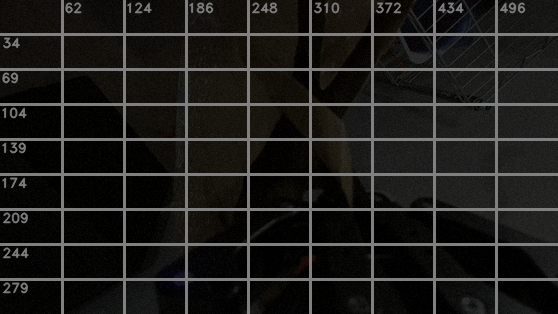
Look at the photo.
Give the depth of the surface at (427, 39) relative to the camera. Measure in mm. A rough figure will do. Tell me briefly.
It's roughly 623 millimeters from the lens.
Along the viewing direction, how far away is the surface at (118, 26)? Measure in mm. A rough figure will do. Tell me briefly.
Approximately 1381 millimeters.
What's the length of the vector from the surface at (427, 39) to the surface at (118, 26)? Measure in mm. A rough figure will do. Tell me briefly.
About 1287 millimeters apart.
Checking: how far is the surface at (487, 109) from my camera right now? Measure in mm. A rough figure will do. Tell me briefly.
Its depth is about 662 millimeters.
